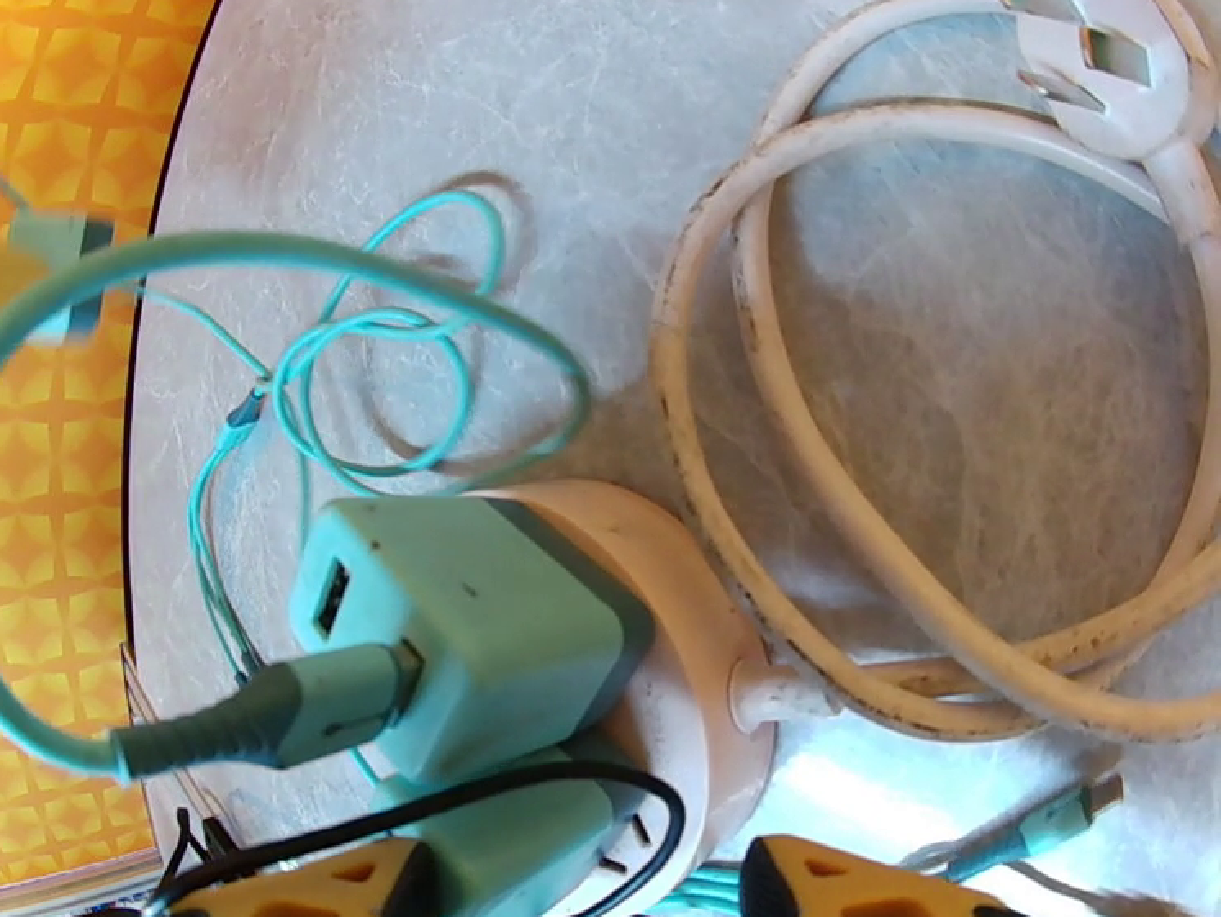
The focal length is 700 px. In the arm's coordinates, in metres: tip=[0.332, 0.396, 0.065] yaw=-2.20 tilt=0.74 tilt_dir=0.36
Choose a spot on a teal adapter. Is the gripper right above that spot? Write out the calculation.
Teal adapter: at (470, 621)
Going straight down, the gripper lands at: (710, 765)
Offset right in the image ≈ -0.018 m
Offset up in the image ≈ 0.033 m
Image right, in the arm's axes = (cos(yaw), sin(yaw)) = (cos(-2.20), sin(-2.20)) = (-0.589, -0.808)
Image up, in the arm's axes = (-sin(yaw), cos(yaw)) = (0.808, -0.589)
Move = offset right × image right + offset up × image up = -0.018 × (-0.589, -0.808) + 0.033 × (0.808, -0.589) = (0.037, -0.005) m
Target = tip + move = (0.332, 0.396) + (0.037, -0.005) = (0.369, 0.391) m
Distance to move = √(0.037² + (-0.005)²) = 0.037 m
Lined up (within 0.02 m)? 0.037 ≥ 0.02, so no
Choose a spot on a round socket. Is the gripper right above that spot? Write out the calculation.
Round socket: at (706, 655)
Going straight down, the gripper lands at: (710, 765)
Offset right in the image ≈ -0.005 m
Offset up in the image ≈ 0.019 m
Image right, in the arm's axes = (cos(yaw), sin(yaw)) = (cos(-2.20), sin(-2.20)) = (-0.589, -0.808)
Image up, in the arm's axes = (-sin(yaw), cos(yaw)) = (0.808, -0.589)
Move = offset right × image right + offset up × image up = -0.005 × (-0.589, -0.808) + 0.019 × (0.808, -0.589) = (0.018, -0.007) m
Target = tip + move = (0.332, 0.396) + (0.018, -0.007) = (0.350, 0.389) m
Distance to move = √(0.018² + (-0.007)²) = 0.019 m
Lined up (within 0.02 m)? 0.019 < 0.02, so yes
